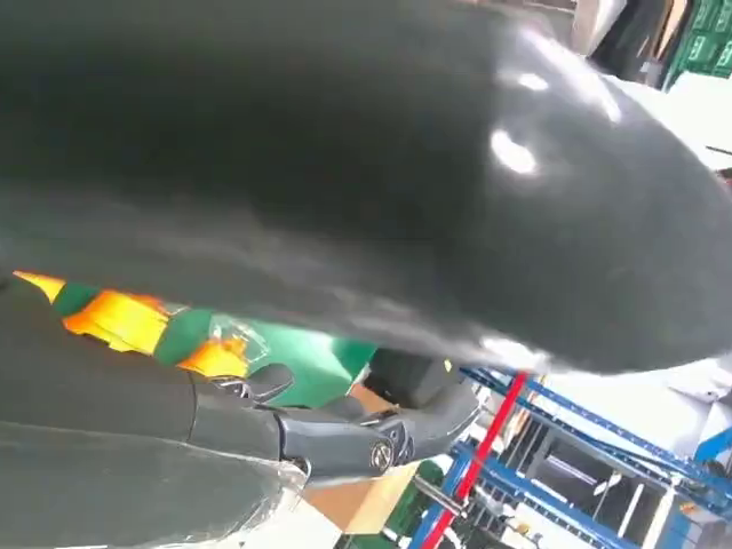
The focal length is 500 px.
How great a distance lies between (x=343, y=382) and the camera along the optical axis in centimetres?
81.0

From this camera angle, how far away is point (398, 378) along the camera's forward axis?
0.852 meters

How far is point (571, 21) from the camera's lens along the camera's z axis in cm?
107.0

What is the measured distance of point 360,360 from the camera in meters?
0.833

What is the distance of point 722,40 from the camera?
125.63 inches

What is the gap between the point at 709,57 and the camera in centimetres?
329.0
